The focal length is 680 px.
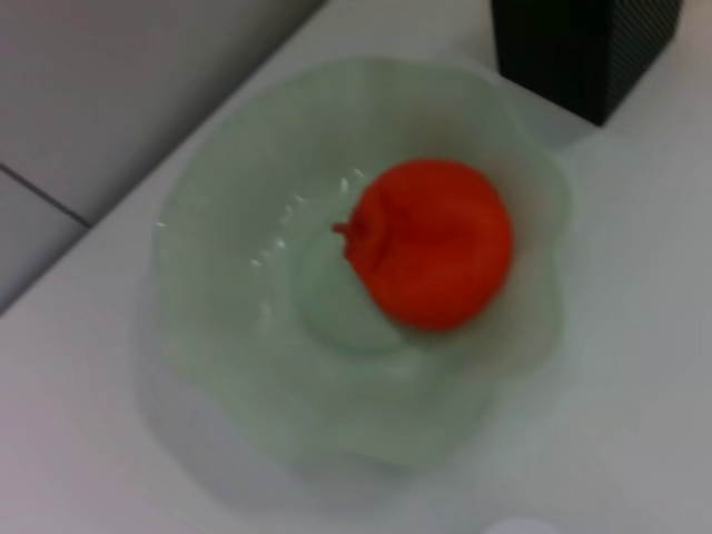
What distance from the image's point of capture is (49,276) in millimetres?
458

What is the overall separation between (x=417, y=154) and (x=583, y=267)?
0.371ft

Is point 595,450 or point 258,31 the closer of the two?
point 595,450

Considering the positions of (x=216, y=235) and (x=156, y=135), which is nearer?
(x=216, y=235)

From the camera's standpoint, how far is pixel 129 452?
0.40 metres

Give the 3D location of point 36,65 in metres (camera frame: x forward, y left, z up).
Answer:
(0.385, 0.176, 0.115)

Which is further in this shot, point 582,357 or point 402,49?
point 402,49

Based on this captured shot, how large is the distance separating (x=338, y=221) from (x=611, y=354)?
16.8 centimetres

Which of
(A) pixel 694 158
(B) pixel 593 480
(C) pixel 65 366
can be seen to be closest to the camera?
(B) pixel 593 480

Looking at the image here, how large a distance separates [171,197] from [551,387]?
236 millimetres

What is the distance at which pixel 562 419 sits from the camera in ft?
1.10

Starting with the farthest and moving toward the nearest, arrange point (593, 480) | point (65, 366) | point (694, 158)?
1. point (65, 366)
2. point (694, 158)
3. point (593, 480)

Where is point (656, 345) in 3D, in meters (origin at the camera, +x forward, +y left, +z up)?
(0.336, -0.151, -0.037)

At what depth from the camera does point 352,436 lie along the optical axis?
343 mm

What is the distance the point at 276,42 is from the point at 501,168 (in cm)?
21.6

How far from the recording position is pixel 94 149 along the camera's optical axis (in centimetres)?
44.4

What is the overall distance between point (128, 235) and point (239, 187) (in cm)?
9.4

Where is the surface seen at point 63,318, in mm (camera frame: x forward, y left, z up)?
(440, 183, -32)

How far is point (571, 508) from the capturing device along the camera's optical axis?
32.1cm

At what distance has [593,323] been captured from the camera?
13.69 inches

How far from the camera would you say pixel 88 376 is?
0.42 metres

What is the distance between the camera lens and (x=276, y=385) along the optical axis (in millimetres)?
372

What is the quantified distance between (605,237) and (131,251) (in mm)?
289
